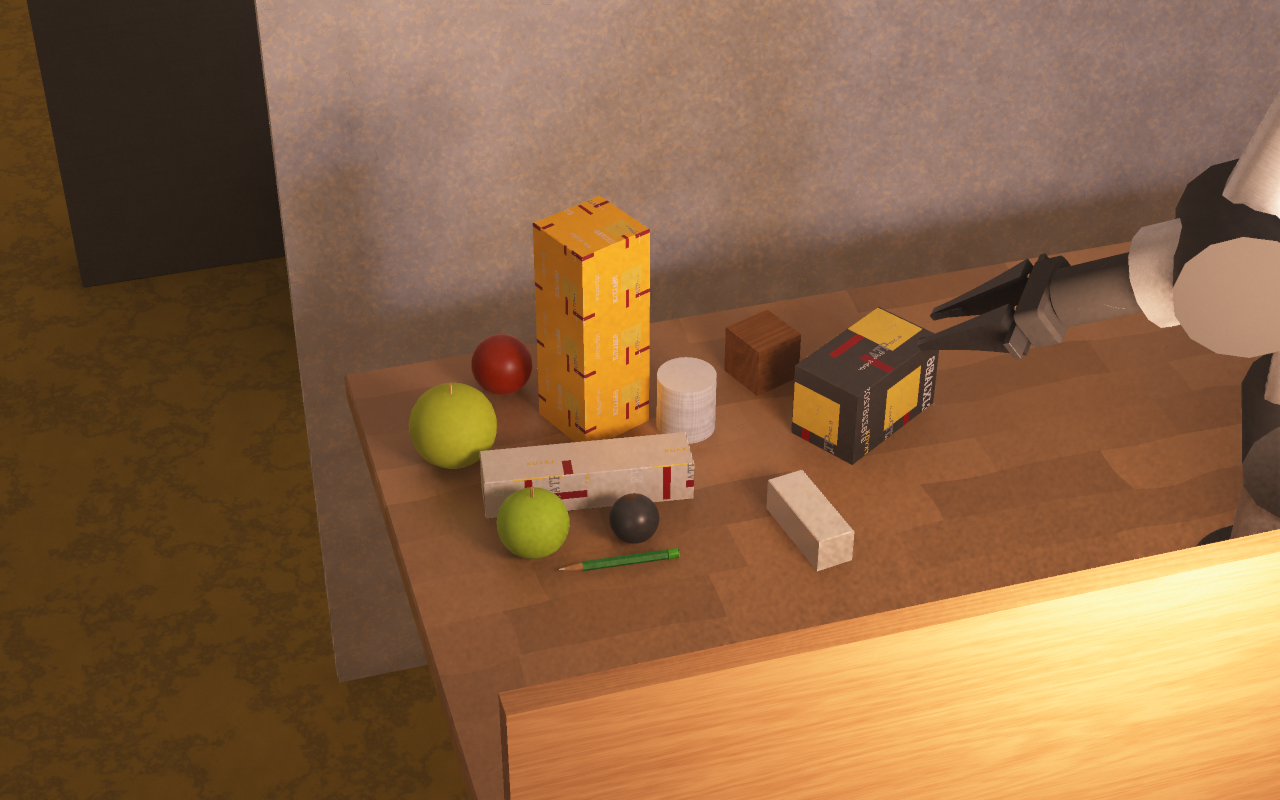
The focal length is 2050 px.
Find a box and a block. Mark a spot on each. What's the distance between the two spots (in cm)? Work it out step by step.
Box: pixel (863, 385), depth ≈ 180.4 cm
Block: pixel (762, 352), depth ≈ 189.2 cm
Offset in the image plane ≈ 8.9 cm
Depth offset = 189.2 - 180.4 = 8.8 cm
Distance = sqrt(offset in the image plane^2 + depth offset^2) = sqrt(8.9^2 + 8.8^2) = 12.5 cm
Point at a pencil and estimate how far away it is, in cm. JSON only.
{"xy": [624, 560], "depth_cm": 172.6}
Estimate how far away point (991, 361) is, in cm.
196.4
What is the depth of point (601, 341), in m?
1.79
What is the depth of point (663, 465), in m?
1.77
